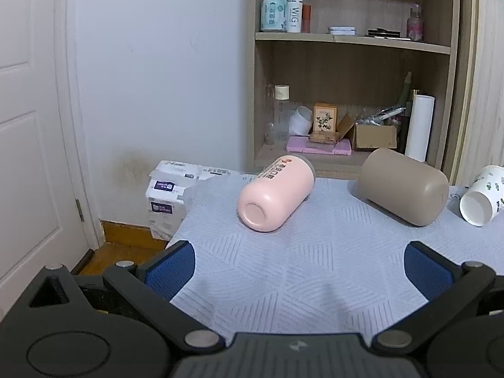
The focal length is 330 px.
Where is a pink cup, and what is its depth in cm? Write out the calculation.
Location: (275, 192)
Opposite edges: (258, 174), (294, 211)
Apparent size = √((294 - 258)² + (211 - 174)²) = 52 px
Physical size ≈ 6.2 cm
Depth = focal length · physical size / apparent size = 330 · 6.2 / 52 = 39.3 cm
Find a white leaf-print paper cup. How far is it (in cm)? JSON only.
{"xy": [488, 195], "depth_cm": 37.4}
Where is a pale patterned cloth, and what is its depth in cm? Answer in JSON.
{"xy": [327, 261], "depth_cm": 33.0}
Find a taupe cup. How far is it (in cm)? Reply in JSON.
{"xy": [404, 186], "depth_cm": 38.4}
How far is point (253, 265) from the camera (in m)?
0.32
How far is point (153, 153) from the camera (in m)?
1.24
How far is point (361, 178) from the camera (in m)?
0.43
